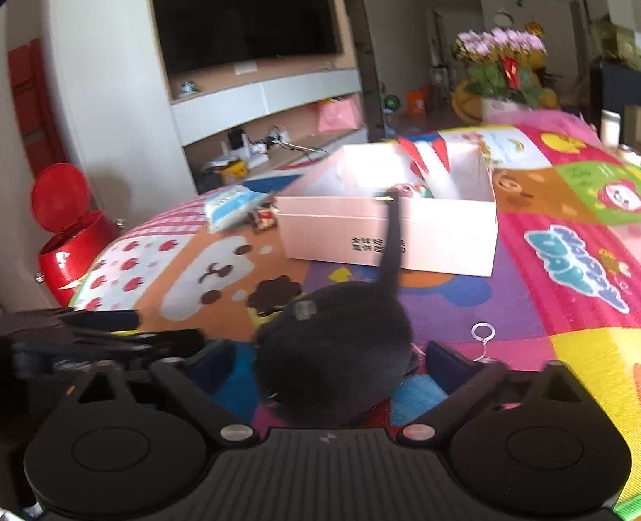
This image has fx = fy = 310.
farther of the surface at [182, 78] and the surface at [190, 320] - the surface at [182, 78]
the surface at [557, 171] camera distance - 41.0 cm
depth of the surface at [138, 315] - 24.0 cm
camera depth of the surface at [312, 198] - 26.6 cm
